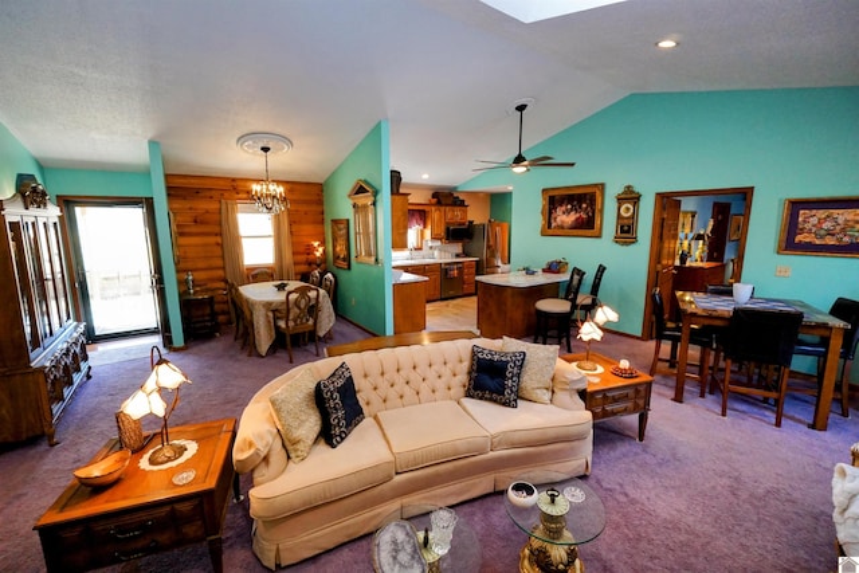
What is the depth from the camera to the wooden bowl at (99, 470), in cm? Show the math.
Opposite edges: (76, 479), (131, 453)
Physical span across the view ≈ 28.8 cm
Span in pixels = √((131 - 76)² + (479 - 453)²) = 61 px
Focal length ≈ 360 px
Depth = focal length × physical span / span in pixels = 360 × 28.8 / 61 = 170.0 cm
